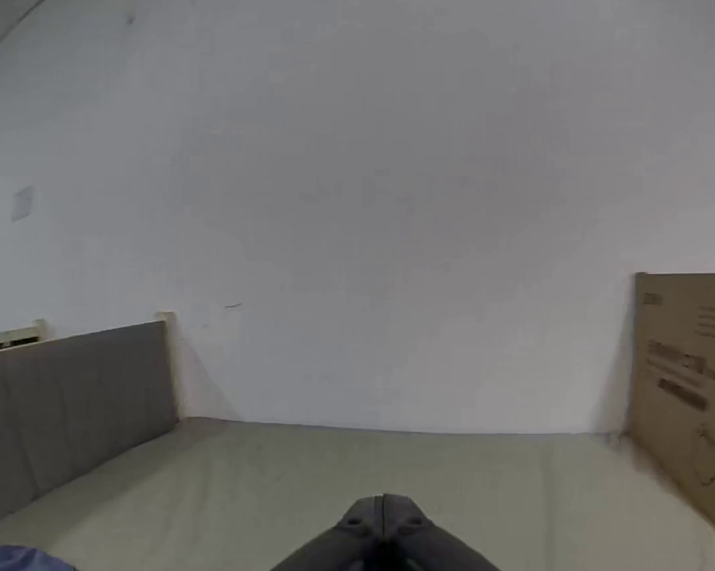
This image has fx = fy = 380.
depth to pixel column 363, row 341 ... 1109 mm
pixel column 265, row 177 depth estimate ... 1176 mm
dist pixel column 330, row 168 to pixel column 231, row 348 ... 660 mm
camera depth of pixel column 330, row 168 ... 1130 mm
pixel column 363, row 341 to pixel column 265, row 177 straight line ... 610 mm
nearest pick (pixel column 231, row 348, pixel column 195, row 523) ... pixel column 195, row 523
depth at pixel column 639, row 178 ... 924 mm
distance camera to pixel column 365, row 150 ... 1107 mm
